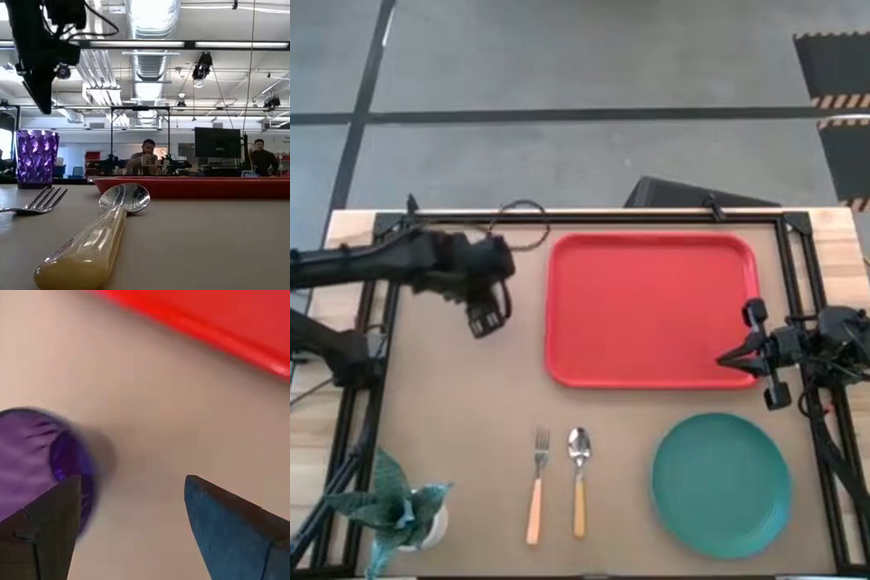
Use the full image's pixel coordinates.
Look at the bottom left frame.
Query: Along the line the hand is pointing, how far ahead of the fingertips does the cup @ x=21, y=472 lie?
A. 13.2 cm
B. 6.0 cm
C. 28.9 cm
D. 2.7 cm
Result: B
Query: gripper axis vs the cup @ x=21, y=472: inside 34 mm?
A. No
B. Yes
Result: A
